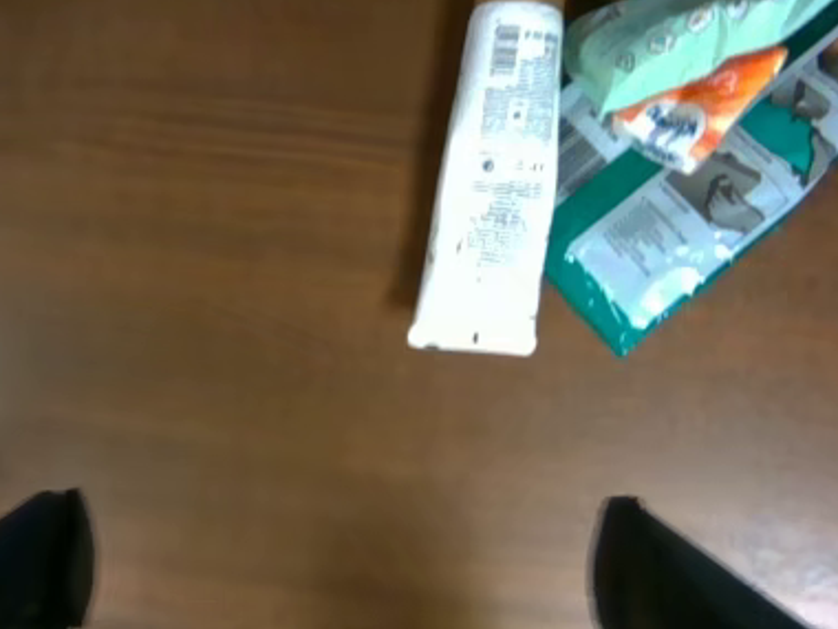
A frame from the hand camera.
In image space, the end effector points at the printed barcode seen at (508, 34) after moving up.
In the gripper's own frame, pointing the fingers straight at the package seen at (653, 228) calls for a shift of 18 centimetres to the right and 7 centimetres down.
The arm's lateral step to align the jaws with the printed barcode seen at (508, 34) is 9 centimetres to the right.
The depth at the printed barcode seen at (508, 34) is 37 centimetres.
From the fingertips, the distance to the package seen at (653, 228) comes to 35 centimetres.
